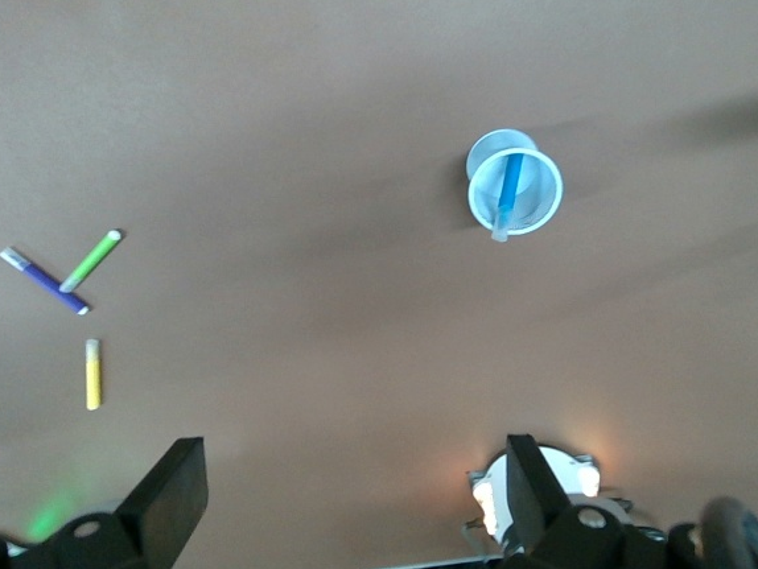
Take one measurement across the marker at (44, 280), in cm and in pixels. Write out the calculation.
Real size ≈ 13.4 cm
Endpoints: (4, 251), (87, 312)
Size in pixels = √((87 − 4)² + (312 − 251)²) = 103 px
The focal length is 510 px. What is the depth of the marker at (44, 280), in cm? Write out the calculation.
Distance = focal length × real size ÷ size in pixels = 510 × 13.4 ÷ 103 = 66.3 cm
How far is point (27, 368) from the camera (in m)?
0.790
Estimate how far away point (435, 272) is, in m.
0.656
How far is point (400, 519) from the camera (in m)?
0.859
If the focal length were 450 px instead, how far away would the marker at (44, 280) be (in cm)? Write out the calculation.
Distance = focal length × real size ÷ size in pixels = 450 × 13.4 ÷ 103 = 58.5 cm
